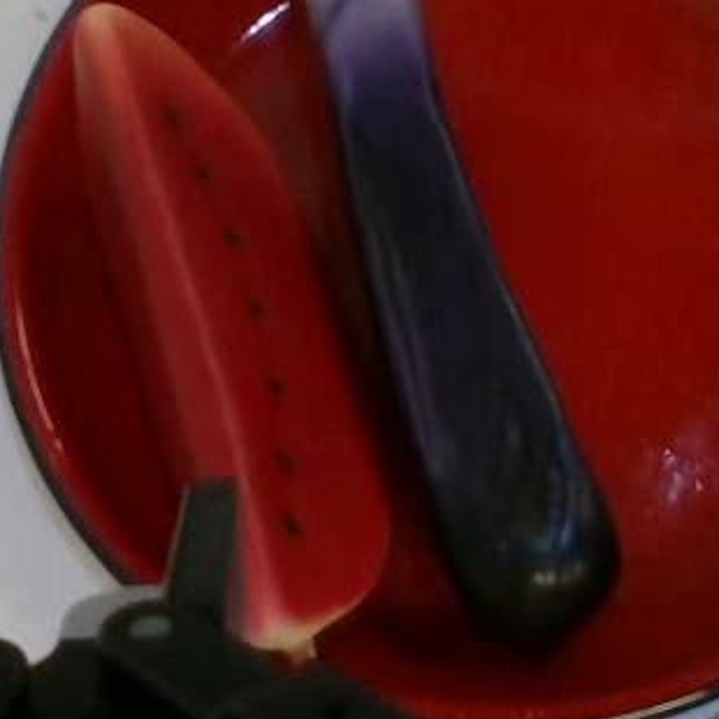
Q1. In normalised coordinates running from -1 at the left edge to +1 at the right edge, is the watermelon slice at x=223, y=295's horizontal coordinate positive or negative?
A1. negative

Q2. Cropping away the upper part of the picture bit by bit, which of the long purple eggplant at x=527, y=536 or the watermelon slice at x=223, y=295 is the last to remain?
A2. the long purple eggplant

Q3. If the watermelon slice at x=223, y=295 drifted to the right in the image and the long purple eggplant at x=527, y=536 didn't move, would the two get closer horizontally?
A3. yes

